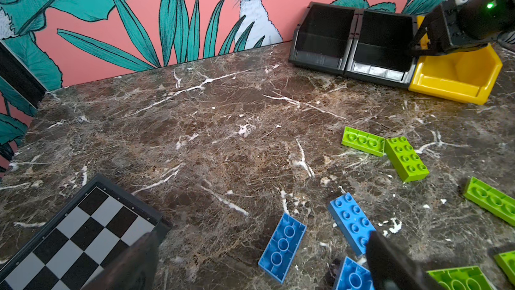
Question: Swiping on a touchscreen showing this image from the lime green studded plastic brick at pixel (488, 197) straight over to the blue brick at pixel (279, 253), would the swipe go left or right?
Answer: left

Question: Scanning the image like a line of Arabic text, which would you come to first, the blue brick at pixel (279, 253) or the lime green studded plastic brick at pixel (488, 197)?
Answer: the lime green studded plastic brick

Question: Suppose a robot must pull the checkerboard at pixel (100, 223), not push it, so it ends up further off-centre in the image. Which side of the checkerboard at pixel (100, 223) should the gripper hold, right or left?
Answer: left

